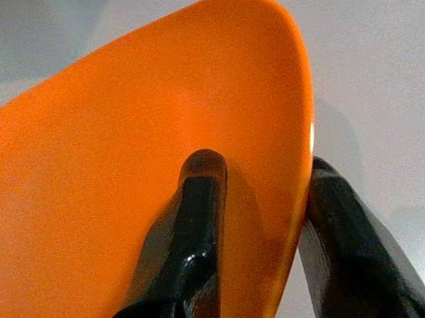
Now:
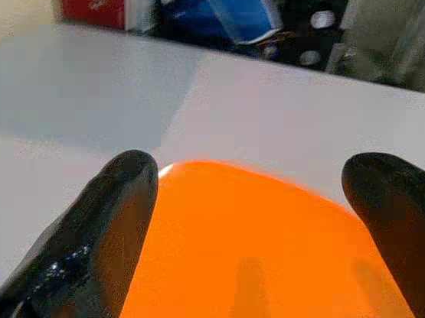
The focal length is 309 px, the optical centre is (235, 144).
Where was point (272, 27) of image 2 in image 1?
out of view
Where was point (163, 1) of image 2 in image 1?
out of view
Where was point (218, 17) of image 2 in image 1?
out of view
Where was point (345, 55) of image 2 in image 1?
out of view
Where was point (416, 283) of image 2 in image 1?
on the gripper
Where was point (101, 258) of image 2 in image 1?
on the gripper
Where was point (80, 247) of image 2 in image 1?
on the gripper
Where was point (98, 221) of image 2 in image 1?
on the gripper
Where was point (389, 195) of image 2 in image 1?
on the gripper
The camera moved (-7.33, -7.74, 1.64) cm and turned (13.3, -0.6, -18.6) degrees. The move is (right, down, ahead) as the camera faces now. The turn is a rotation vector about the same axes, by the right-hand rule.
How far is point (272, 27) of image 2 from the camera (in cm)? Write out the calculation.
Match in image 1: out of view, so can't triangulate
Depth ~ 71.8 cm
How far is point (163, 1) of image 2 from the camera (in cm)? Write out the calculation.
Match in image 1: out of view, so can't triangulate
Depth ~ 62.4 cm
